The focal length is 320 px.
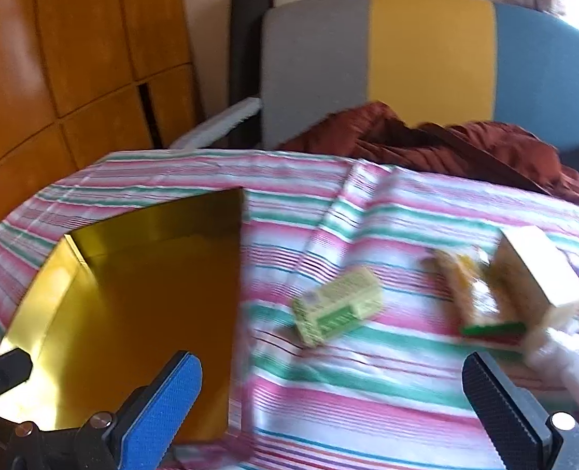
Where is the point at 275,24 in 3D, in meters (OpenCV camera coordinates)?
(-0.073, -0.731, 0.931)

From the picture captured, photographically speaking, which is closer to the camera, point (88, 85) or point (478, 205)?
point (478, 205)

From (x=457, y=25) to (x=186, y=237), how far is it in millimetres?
919

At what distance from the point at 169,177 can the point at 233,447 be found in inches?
20.35

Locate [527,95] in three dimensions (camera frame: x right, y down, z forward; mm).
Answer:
(669, -429, 670)

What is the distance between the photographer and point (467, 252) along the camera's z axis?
0.27 meters

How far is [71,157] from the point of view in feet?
2.92

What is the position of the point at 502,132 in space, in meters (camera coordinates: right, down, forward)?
(0.396, -0.206, 0.486)

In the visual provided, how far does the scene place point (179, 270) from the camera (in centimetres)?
34.3

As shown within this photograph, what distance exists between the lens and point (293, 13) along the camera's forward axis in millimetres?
892

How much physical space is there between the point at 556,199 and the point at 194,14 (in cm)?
156.5

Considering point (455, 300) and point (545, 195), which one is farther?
point (545, 195)

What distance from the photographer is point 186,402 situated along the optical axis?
98 mm

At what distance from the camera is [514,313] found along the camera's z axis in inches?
8.33

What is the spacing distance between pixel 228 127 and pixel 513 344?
91.5 cm

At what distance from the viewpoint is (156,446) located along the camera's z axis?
0.241 ft

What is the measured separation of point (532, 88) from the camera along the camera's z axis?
654mm

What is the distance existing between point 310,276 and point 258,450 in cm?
16.9

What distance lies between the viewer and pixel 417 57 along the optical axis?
2.564ft

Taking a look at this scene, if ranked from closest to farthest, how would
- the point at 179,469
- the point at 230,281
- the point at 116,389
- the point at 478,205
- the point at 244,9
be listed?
the point at 179,469 → the point at 116,389 → the point at 230,281 → the point at 478,205 → the point at 244,9

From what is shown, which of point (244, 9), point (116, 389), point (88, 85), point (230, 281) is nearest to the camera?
point (116, 389)

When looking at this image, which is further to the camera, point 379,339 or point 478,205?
point 478,205

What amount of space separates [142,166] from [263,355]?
0.58 metres
